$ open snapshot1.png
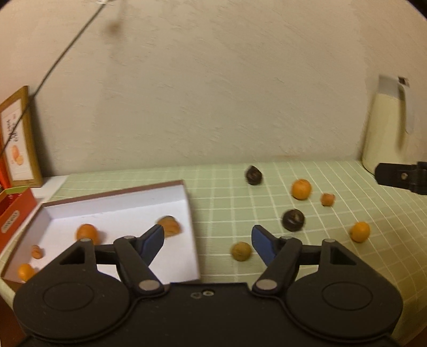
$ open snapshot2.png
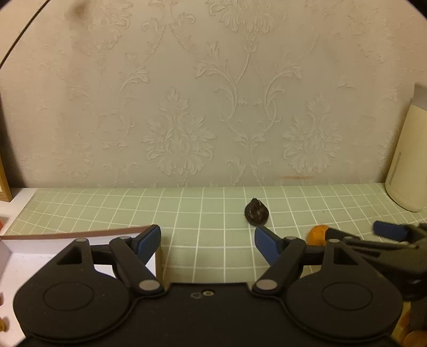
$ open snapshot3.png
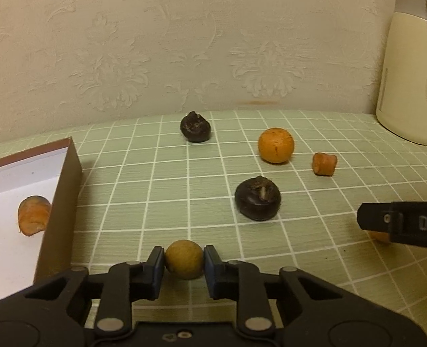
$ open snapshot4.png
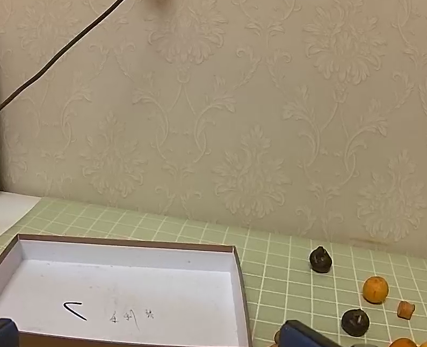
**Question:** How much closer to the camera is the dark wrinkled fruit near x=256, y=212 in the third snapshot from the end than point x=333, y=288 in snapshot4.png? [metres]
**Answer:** 0.284 m

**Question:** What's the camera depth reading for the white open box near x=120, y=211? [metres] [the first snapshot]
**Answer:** 0.359 m

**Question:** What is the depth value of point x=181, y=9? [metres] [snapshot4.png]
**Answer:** 0.642 m

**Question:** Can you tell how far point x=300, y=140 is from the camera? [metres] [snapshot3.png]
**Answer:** 0.317 m

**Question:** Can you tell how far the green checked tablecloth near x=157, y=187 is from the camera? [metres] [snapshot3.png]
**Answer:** 0.240 m

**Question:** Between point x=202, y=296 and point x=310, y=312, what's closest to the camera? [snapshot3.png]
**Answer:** point x=310, y=312

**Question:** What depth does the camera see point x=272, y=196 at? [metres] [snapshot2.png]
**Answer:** 0.347 m

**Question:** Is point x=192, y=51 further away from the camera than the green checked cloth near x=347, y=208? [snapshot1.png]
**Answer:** yes

